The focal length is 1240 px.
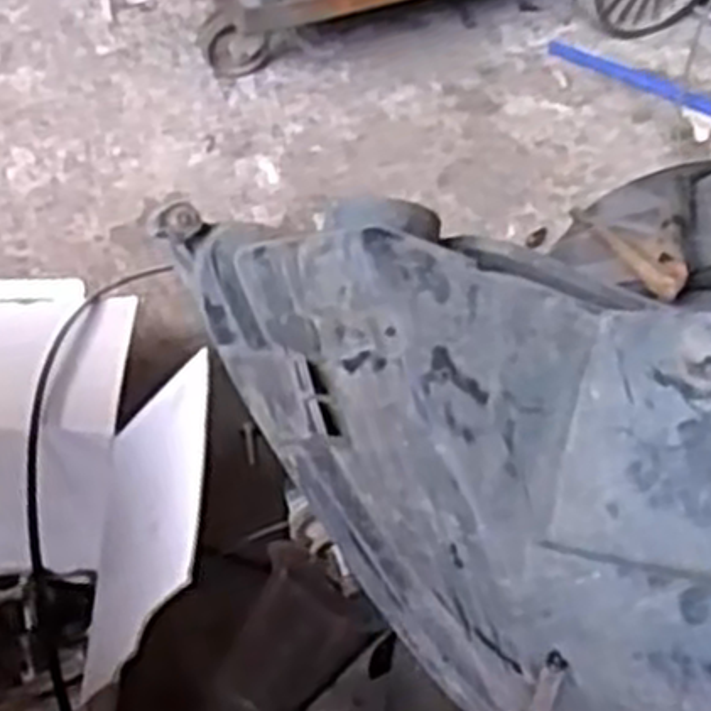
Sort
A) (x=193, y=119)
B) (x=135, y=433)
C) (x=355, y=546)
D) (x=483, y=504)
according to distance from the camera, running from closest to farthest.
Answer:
(x=483, y=504) < (x=355, y=546) < (x=135, y=433) < (x=193, y=119)

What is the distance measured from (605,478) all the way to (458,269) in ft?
0.26

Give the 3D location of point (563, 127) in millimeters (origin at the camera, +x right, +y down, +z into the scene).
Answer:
(211, -231, 1263)

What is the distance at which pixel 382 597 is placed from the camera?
1.386ft

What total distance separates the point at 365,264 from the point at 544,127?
91.7 cm

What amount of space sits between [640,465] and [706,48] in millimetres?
1107

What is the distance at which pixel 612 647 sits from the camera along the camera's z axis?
362mm

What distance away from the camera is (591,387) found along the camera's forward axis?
0.39 m

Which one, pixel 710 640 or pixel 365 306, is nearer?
pixel 710 640

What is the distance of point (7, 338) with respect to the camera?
816mm

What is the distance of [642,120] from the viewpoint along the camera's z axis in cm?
128.7

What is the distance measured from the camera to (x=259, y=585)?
84.9 cm

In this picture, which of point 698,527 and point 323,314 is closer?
point 698,527

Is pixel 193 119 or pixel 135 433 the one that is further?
pixel 193 119

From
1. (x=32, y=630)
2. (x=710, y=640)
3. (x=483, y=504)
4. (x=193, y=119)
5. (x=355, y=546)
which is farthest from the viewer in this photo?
(x=193, y=119)

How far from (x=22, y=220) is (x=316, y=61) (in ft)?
1.25

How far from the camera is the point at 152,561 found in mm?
603

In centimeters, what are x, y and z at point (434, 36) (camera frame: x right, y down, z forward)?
(8.8, -35.3, 138.4)

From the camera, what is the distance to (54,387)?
2.458 feet

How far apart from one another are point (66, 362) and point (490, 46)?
2.452ft

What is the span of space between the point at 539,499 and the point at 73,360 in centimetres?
46.5

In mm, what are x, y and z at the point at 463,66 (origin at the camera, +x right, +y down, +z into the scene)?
(115, -307, 1331)

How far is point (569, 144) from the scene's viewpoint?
1.25 m
